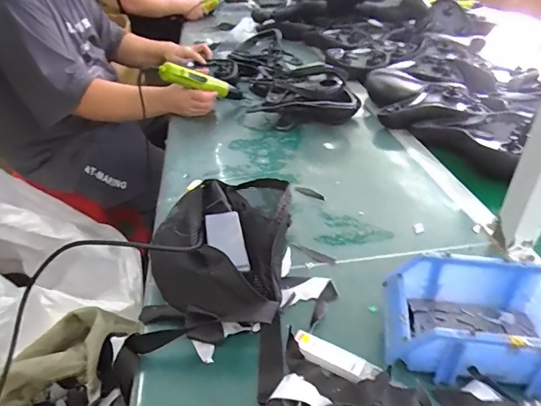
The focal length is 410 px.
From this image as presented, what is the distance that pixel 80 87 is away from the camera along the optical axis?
1.159 m

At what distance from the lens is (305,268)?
569 millimetres

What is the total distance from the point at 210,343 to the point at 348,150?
22.79 inches

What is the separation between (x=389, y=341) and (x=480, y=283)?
142 mm

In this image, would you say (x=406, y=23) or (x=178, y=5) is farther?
(x=178, y=5)

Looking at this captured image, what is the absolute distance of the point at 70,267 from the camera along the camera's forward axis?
3.979 ft

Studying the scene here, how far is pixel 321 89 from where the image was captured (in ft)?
3.356

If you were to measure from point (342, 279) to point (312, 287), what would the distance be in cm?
4.4

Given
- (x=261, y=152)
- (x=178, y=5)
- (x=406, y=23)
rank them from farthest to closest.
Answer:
(x=178, y=5) → (x=406, y=23) → (x=261, y=152)

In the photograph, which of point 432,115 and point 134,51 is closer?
point 432,115

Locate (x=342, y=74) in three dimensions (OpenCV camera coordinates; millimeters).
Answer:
(198, -351, 1128)

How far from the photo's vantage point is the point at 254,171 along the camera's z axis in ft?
2.625

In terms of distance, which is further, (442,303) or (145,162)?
(145,162)

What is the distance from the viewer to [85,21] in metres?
1.413

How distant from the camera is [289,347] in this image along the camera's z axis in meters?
0.452

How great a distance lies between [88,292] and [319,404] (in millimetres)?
1038

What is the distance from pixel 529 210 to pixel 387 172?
291mm

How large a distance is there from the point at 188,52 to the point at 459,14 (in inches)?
44.98

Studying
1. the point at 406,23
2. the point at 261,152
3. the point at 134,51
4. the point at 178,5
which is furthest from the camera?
the point at 178,5

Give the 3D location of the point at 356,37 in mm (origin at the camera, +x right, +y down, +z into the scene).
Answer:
(336, -645, 1606)

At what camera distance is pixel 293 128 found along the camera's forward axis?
0.982 metres

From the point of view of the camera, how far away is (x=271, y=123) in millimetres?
1043

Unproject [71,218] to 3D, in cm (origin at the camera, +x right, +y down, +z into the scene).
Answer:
(-62.6, 5.0, 129.8)
